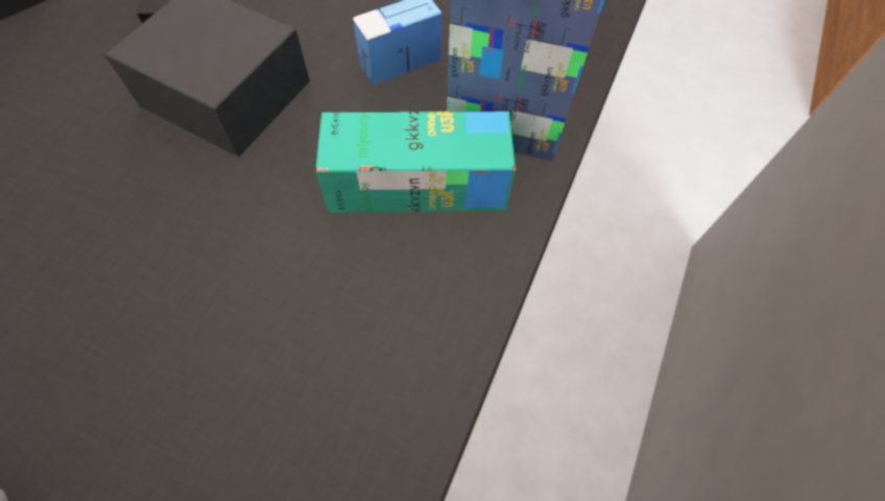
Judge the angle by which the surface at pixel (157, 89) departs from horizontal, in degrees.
90

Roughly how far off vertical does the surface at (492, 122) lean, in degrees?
90

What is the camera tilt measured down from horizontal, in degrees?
62

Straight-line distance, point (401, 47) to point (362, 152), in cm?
10.4

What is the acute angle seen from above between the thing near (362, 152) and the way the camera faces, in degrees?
87

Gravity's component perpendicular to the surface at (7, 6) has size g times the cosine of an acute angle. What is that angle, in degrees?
90

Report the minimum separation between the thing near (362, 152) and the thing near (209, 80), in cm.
5.1

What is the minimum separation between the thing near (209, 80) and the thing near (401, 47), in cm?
3.7

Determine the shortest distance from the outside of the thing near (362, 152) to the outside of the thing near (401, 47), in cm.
6.1

